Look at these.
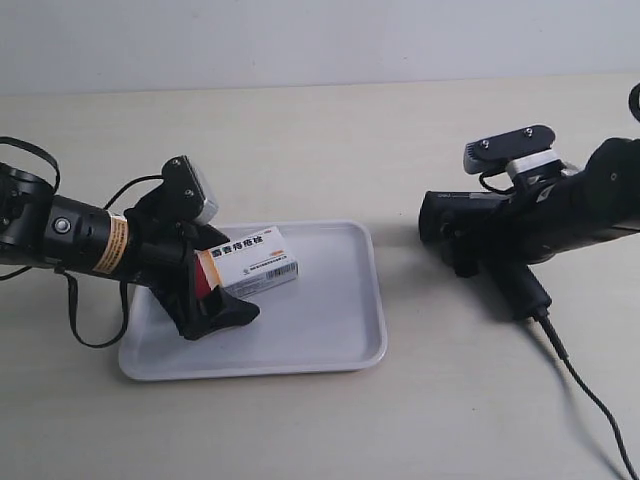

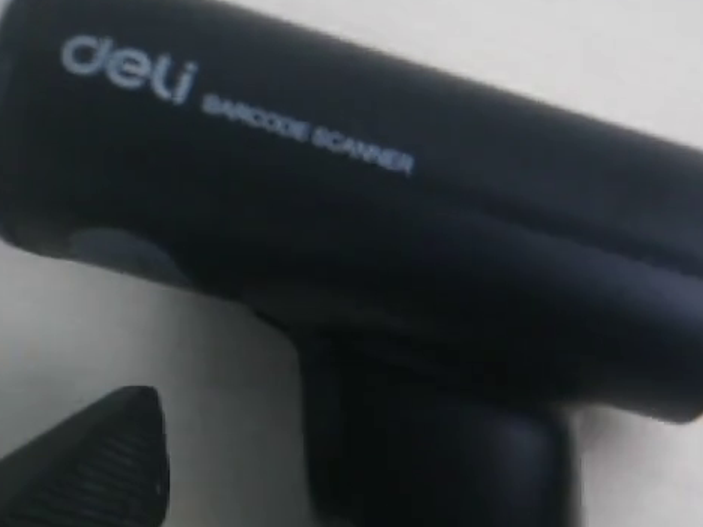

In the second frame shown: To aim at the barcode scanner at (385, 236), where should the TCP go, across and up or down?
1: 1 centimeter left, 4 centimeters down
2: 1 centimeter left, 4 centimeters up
2

